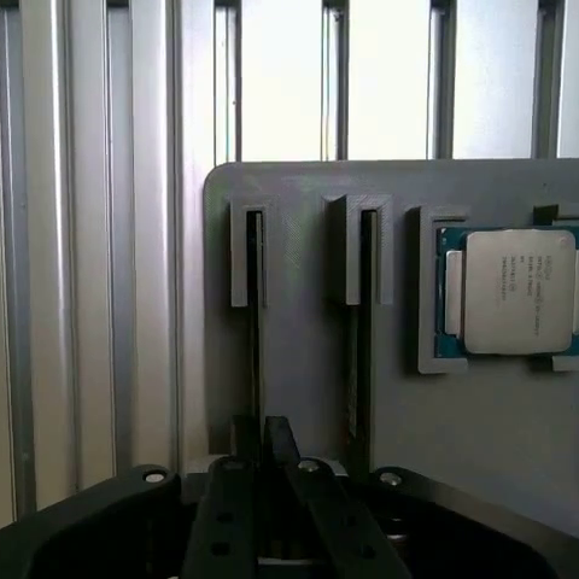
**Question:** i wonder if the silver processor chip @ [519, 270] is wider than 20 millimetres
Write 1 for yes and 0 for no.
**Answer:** 1

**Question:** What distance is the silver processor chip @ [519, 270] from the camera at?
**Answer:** About 6 inches from the camera.

